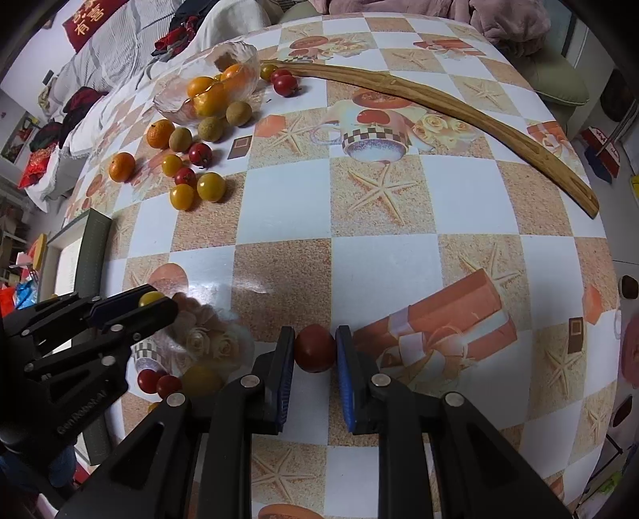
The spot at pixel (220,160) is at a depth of 19 centimeters.
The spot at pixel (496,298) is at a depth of 12 centimeters.
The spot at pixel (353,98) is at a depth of 18 centimeters.
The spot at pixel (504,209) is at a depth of 13 centimeters.
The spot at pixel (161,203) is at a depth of 20 centimeters.
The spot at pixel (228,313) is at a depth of 15 centimeters.
